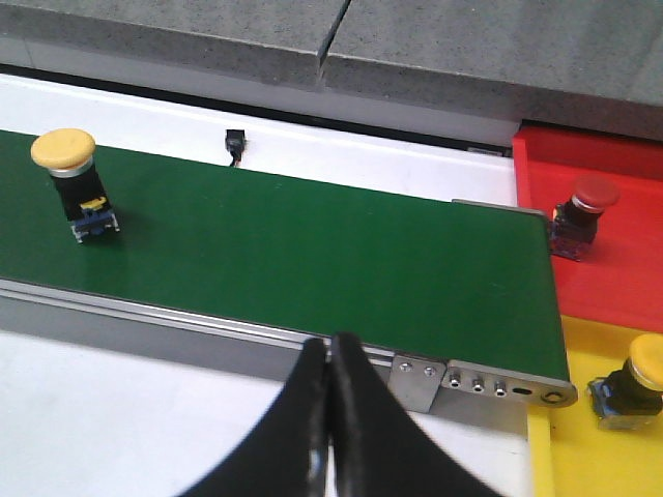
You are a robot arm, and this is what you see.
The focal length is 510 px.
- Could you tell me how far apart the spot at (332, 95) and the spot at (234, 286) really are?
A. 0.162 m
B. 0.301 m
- B.
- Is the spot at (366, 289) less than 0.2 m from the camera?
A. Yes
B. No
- B.
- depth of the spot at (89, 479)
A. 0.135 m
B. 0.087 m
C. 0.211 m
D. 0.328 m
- D.
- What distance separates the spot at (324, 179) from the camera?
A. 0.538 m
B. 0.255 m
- A.
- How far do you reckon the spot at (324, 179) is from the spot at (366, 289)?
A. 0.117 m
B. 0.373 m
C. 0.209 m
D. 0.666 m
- C.
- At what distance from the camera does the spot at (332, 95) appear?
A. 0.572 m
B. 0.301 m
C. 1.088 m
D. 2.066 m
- A.
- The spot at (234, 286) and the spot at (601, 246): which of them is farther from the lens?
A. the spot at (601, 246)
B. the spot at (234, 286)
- A.
